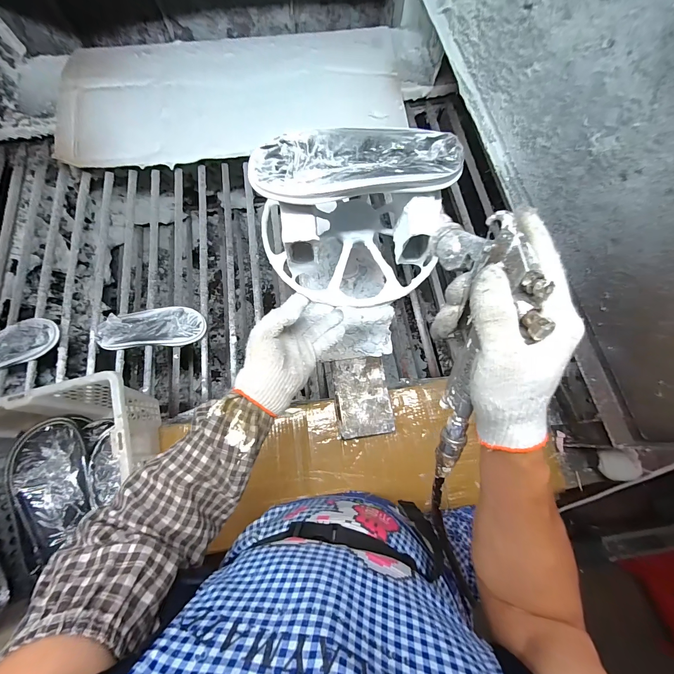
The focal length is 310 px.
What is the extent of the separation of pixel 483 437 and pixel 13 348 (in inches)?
37.56

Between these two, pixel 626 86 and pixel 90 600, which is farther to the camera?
pixel 626 86

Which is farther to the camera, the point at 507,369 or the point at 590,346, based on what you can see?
the point at 590,346

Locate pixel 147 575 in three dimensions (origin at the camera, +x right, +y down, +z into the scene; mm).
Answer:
(-161, 202, 260)

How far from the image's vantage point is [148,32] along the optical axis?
4.082 feet

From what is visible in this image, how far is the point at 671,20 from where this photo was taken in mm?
365

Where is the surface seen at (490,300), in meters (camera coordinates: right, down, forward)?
(0.104, -0.025, 0.207)

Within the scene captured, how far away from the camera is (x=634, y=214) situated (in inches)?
16.83

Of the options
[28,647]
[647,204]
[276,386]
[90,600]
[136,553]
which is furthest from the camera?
[647,204]

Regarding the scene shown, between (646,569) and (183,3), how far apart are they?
8.860ft

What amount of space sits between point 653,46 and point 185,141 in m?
1.019

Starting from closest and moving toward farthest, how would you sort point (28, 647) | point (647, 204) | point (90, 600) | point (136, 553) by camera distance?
point (28, 647)
point (90, 600)
point (136, 553)
point (647, 204)

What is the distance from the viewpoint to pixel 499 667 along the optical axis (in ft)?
0.709

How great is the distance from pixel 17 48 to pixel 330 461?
1498 millimetres

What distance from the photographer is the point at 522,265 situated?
20.9cm

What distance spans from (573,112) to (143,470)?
0.813m

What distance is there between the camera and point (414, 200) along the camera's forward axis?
0.386 meters

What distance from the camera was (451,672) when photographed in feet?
0.645

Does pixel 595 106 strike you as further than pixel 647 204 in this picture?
Yes

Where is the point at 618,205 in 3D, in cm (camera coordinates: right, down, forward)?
(41.4, -19.3, 45.0)

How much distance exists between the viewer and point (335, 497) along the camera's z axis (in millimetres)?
413

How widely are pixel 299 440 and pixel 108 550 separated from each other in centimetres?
37.4

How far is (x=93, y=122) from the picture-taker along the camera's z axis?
86.5 centimetres
